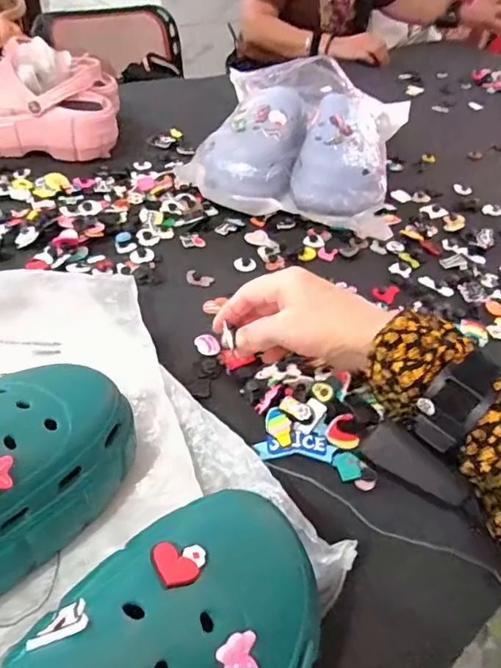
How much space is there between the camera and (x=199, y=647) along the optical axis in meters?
0.212

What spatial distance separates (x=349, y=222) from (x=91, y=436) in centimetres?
44.6

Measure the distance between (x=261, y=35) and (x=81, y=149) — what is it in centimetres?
94.7

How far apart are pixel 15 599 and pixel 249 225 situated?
485 millimetres

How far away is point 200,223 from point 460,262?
32.7 cm

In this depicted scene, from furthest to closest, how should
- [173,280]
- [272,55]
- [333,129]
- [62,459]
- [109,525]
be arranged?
1. [272,55]
2. [333,129]
3. [173,280]
4. [109,525]
5. [62,459]

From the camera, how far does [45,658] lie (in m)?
0.176

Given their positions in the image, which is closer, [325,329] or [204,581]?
[204,581]

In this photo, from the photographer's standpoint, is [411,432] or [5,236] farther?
[5,236]

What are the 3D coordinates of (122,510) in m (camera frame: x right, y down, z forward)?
(-0.089, 0.123, 0.361)

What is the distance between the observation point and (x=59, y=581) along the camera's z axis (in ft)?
1.048

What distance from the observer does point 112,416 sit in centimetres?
34.3

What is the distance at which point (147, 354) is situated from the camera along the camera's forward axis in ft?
1.463

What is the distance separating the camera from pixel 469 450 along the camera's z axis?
320 millimetres

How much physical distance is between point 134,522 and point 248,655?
0.154m

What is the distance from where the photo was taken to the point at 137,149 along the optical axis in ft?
2.621

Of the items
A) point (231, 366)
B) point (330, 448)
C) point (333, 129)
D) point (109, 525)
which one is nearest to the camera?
point (109, 525)

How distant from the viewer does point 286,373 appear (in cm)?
44.2

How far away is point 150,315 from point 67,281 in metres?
0.084

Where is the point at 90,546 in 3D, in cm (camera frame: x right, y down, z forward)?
(-10.5, 13.9, 34.0)

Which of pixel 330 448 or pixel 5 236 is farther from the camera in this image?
pixel 5 236

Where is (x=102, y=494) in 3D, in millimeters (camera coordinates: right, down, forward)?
(-97, 105, 339)

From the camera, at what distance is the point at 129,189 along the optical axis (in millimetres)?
697
